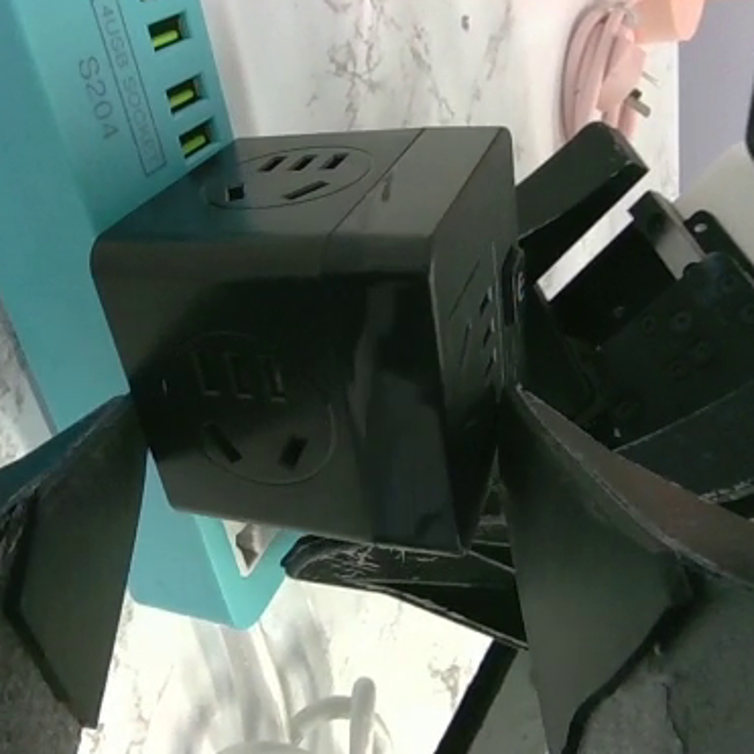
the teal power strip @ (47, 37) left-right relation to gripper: left
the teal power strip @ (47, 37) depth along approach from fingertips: 3.4 cm
